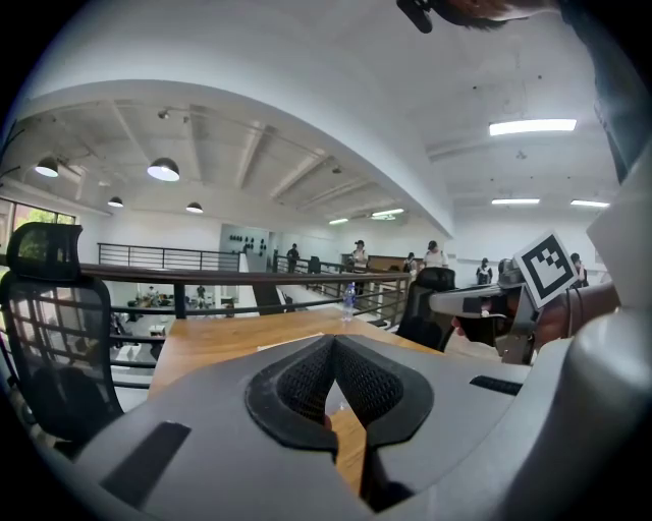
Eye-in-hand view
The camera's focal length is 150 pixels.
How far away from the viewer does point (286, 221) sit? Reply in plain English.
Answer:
From the lens, point (286, 221) is about 5.942 m away.
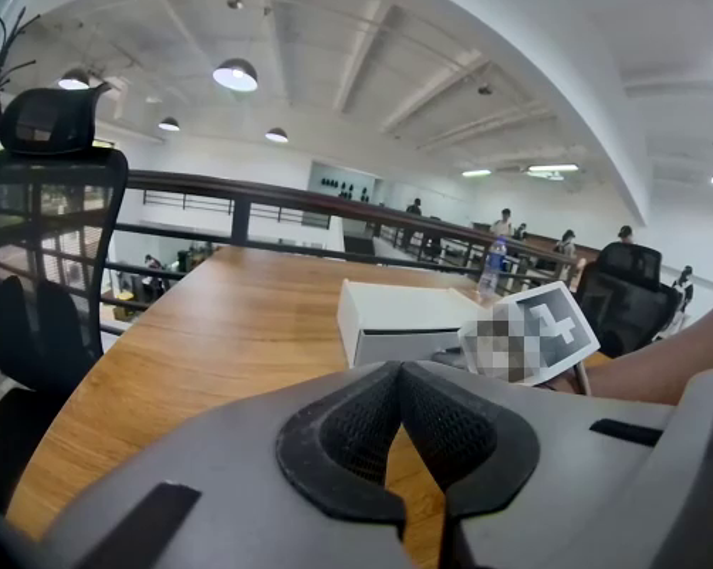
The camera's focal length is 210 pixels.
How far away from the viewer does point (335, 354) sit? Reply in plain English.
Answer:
From the lens, point (335, 354) is about 0.319 m away.
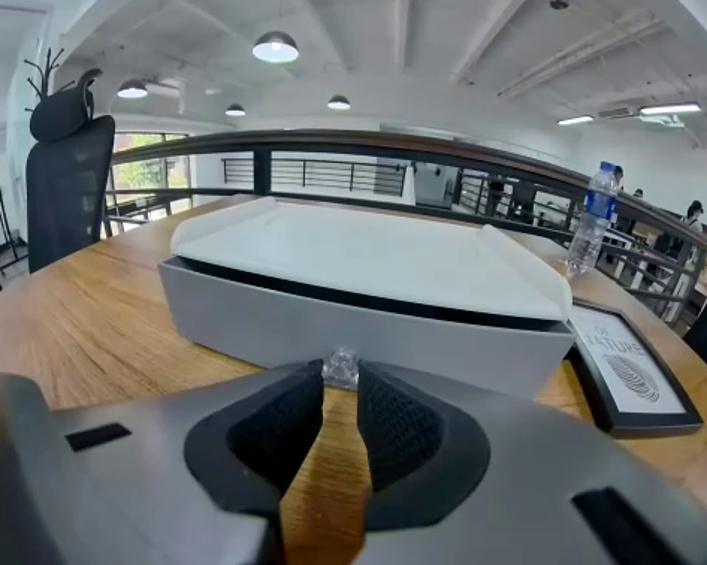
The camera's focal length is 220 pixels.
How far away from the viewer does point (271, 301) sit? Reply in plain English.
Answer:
From the lens, point (271, 301) is about 0.114 m away.
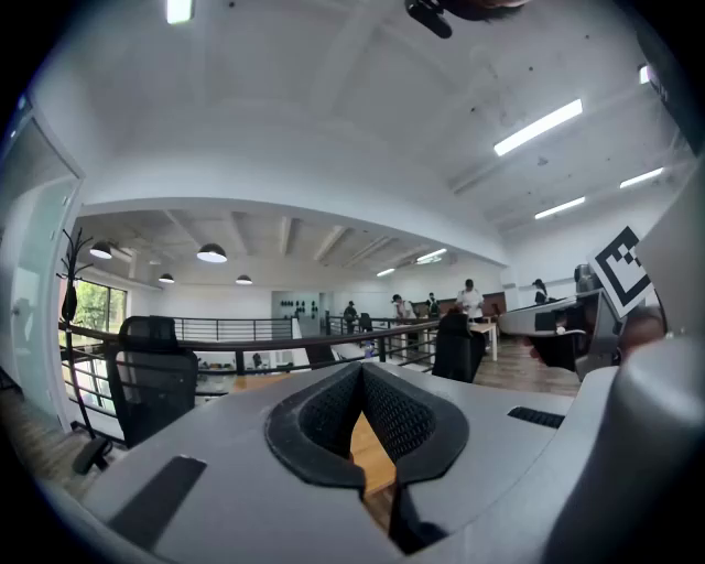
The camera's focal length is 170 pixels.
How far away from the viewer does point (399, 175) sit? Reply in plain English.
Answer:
From the lens, point (399, 175) is about 2.215 m away.
